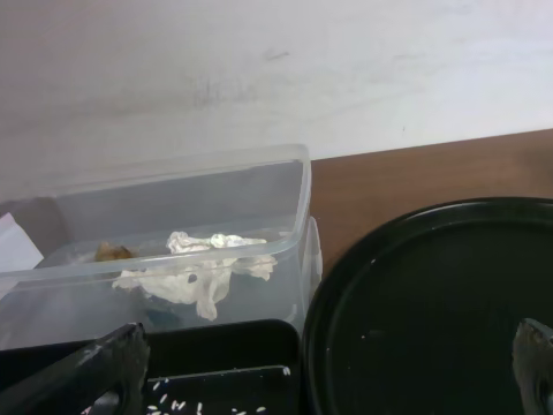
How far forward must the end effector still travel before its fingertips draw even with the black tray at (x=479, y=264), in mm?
228 millimeters.

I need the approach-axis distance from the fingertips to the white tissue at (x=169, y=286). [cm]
14.1 centimeters.

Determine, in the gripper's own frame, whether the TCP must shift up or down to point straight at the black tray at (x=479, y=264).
Down.

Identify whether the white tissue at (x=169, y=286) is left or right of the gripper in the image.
Left.

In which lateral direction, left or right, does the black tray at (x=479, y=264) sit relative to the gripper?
Right.

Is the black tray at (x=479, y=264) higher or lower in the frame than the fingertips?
Higher.

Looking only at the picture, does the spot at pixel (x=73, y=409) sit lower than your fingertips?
Yes.

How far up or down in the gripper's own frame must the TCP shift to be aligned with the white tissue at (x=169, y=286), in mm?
Down: 93 millimeters.

